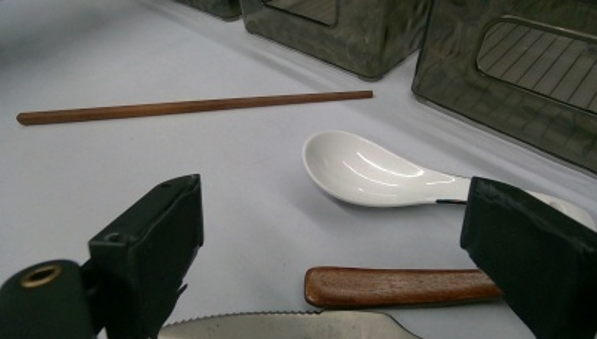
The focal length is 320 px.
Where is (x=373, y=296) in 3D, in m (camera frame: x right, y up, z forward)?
(0.029, -0.050, 0.126)

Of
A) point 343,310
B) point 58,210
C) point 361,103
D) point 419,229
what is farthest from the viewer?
point 361,103

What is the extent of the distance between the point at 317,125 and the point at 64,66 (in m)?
0.248

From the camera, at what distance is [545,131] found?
6.54 inches

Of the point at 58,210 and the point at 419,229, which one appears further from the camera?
the point at 58,210

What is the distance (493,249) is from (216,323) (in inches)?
4.09

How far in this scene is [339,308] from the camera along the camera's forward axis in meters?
0.128

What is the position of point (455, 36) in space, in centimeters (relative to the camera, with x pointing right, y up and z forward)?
(8.3, 7.1, 17.0)

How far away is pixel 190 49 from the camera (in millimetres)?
288

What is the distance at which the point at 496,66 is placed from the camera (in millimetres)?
228

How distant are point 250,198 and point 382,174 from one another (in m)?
0.069

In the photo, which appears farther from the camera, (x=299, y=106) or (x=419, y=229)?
(x=299, y=106)

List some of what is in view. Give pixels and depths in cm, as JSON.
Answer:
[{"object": "white spoon", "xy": [372, 170], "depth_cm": 16.4}, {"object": "wooden-handled knife", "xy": [400, 284], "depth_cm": 12.8}]

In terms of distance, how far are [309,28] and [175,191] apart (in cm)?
20.1

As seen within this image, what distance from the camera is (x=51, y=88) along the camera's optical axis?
0.871 ft

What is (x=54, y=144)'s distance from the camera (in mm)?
216

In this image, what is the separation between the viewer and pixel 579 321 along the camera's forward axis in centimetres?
6.1

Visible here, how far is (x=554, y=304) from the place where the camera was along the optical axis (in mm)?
63
